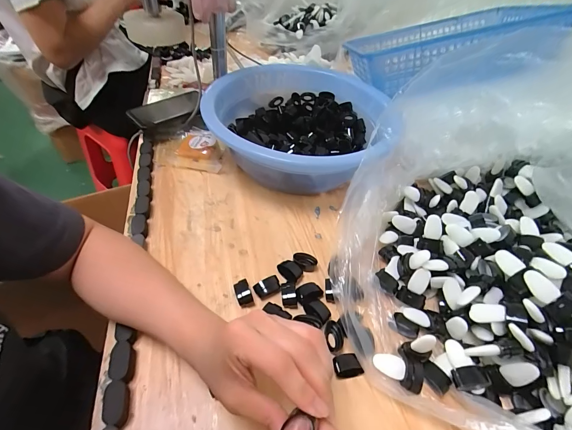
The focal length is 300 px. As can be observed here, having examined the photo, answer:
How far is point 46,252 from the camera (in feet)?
0.94

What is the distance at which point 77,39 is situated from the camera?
70.5cm

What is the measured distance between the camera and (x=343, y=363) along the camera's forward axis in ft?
1.04

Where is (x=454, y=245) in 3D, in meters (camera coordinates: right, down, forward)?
(0.225, 0.041, 0.397)

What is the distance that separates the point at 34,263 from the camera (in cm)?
27.4

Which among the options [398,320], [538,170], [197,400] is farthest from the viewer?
[538,170]

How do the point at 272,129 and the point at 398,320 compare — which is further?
the point at 272,129

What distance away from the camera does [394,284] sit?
392 mm

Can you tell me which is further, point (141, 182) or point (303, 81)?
point (303, 81)

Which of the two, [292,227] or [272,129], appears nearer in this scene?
[292,227]

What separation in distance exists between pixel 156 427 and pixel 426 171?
49.7 cm

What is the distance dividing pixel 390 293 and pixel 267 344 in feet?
0.78

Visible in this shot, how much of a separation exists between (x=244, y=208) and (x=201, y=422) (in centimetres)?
29.5

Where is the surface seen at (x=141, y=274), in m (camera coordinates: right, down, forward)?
(-0.153, 0.063, 0.316)

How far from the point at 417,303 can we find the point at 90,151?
1.33 m

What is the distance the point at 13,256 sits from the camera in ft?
0.84

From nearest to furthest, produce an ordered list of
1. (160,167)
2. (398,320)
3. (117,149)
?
(398,320) → (160,167) → (117,149)

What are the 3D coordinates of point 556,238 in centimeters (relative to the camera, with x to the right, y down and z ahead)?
(37.0, 3.1, 40.6)

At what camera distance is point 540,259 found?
1.164ft

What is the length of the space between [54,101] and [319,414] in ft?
3.64

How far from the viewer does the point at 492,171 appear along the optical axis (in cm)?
50.7

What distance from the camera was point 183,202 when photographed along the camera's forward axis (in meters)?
0.49

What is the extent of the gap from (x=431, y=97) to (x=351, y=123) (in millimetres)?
157
